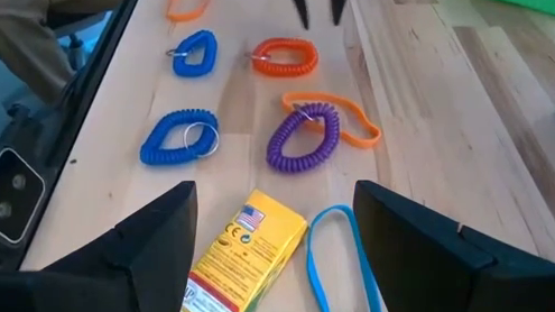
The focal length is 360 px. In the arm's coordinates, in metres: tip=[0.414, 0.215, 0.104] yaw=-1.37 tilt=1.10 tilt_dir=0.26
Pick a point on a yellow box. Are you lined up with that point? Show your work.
Yellow box: pixel (240, 258)
Going straight down, the gripper lands at: (292, 307)
Error right in the image ≈ -0.026 m
Error up in the image ≈ 0.021 m
Image right, in the arm's axes = (cos(yaw), sin(yaw)) = (cos(-1.37), sin(-1.37)) = (0.199, -0.980)
Image up, in the arm's axes = (-sin(yaw), cos(yaw)) = (0.980, 0.199)
Move = error right * image right + error up * image up = -0.026 * (0.199, -0.980) + 0.021 * (0.980, 0.199) = (0.015, 0.030) m
Target = tip + move = (0.414, 0.215) + (0.015, 0.030) = (0.429, 0.245) m
Distance to move = sqrt(0.015^2 + 0.030^2) = 0.034 m
Lined up (within 0.02 m)? 0.034 >= 0.02, so no
